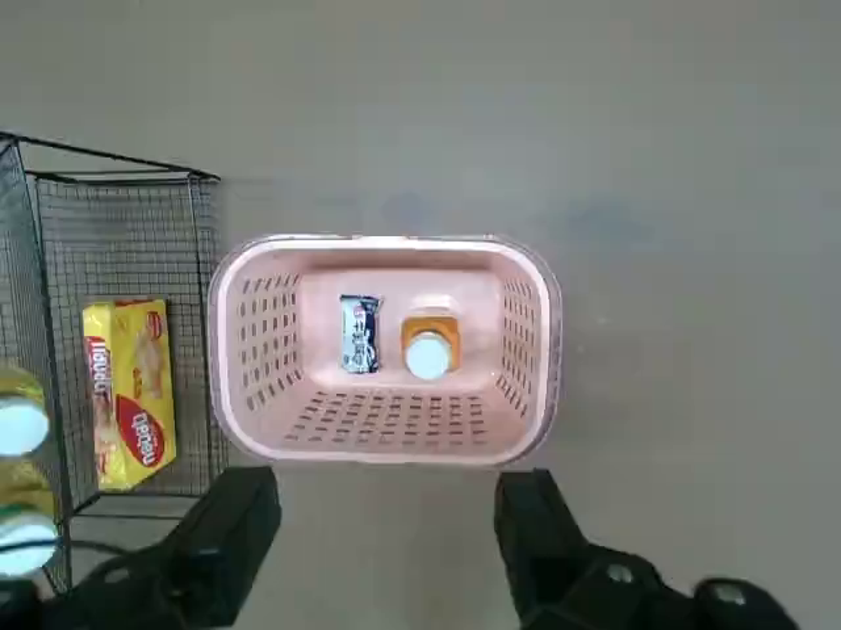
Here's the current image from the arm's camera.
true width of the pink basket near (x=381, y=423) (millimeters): 199
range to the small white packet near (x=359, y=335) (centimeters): 58
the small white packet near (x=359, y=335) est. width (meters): 0.04
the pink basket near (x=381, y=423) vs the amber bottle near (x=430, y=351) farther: pink basket
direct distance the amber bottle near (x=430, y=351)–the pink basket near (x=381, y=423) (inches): 5
